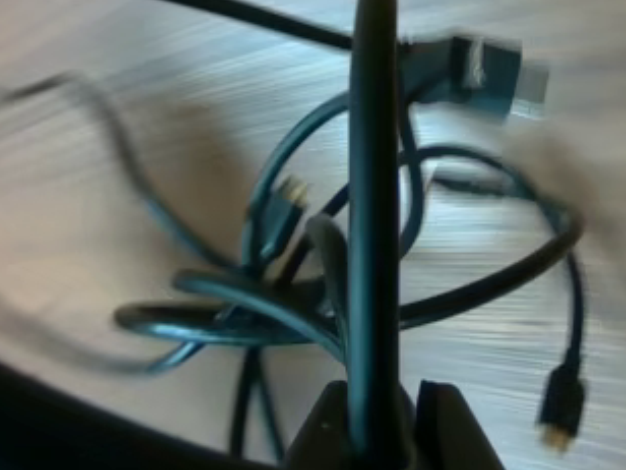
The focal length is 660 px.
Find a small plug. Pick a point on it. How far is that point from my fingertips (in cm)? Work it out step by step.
Where the fingertips would meet: pixel (396, 415), depth ≈ 9.5 cm
Small plug: pixel (564, 389), depth ≈ 27.4 cm
Forward = object depth - fingertip depth = 27.4 - 9.5 = 17.9 cm
Right of the fingertips ≈ 7.0 cm
Down from the fingertips ≈ 5.5 cm
Total distance = sqrt(forward^2 + right^2 + down^2) = sqrt(17.9^2 + 7.0^2 + 5.5^2) = 20.0 cm
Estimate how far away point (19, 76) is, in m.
0.50
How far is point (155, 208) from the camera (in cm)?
42.2
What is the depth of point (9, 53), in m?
0.51
